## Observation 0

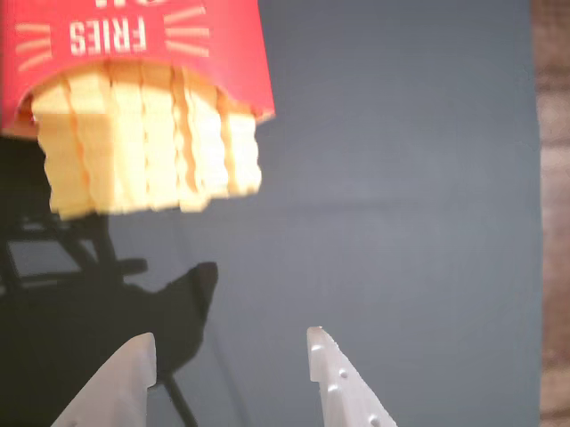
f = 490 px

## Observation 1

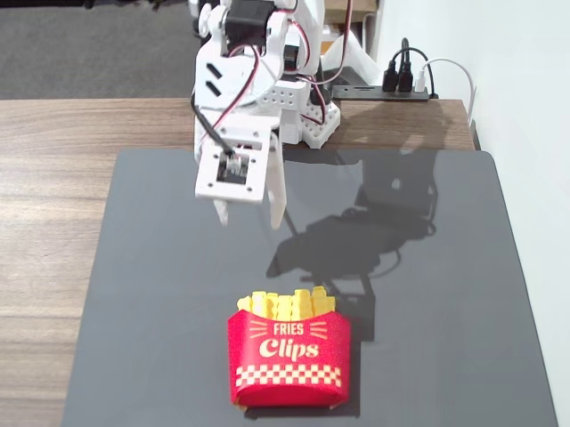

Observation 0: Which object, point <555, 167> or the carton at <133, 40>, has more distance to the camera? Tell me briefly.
I think point <555, 167>.

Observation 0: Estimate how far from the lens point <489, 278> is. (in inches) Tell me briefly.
Roughly 8in.

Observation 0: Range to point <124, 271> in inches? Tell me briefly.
Depth: 7in.

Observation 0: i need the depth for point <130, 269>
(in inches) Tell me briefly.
Approximately 7in.

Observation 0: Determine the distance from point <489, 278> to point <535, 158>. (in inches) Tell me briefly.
It's about 2in.

